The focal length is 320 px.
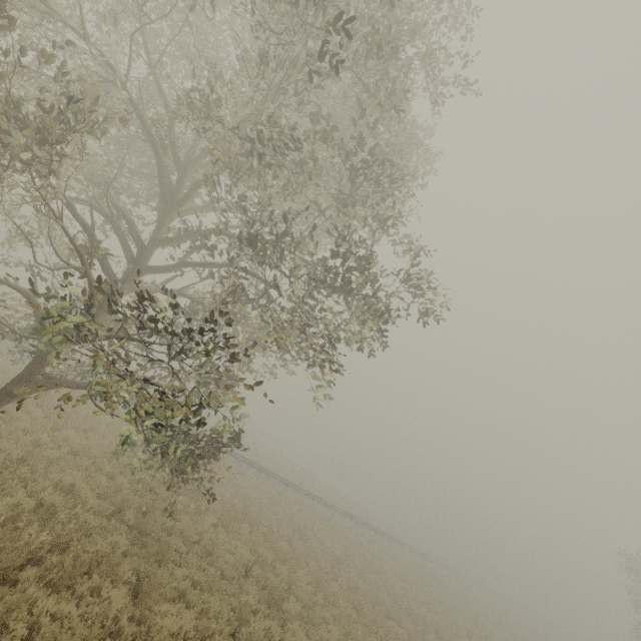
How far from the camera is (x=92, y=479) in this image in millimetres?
10156

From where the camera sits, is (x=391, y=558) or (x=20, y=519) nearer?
(x=20, y=519)

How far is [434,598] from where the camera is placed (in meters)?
23.1

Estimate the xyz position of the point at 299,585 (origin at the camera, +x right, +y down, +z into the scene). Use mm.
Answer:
(-781, 10074, 12188)

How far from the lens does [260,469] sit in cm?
2695

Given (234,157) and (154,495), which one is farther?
(154,495)

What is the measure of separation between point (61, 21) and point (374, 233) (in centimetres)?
834

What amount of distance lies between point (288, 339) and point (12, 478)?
8.07 metres

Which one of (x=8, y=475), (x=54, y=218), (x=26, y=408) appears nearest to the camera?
(x=54, y=218)

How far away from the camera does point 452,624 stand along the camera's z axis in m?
19.9

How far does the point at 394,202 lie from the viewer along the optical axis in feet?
22.0

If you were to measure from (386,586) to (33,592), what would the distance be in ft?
65.0

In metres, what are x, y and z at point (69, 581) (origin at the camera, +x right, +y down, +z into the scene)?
(-5.02, 5.22, 6.42)

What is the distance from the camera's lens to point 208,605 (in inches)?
316

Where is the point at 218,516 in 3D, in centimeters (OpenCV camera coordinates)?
(-454, 875, 1433)

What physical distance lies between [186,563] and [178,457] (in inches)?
134

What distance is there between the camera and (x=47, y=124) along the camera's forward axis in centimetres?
512

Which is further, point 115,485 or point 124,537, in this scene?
point 115,485

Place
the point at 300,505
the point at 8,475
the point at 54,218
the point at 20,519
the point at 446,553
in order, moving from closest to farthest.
1. the point at 54,218
2. the point at 20,519
3. the point at 8,475
4. the point at 300,505
5. the point at 446,553

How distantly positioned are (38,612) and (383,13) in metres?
13.1
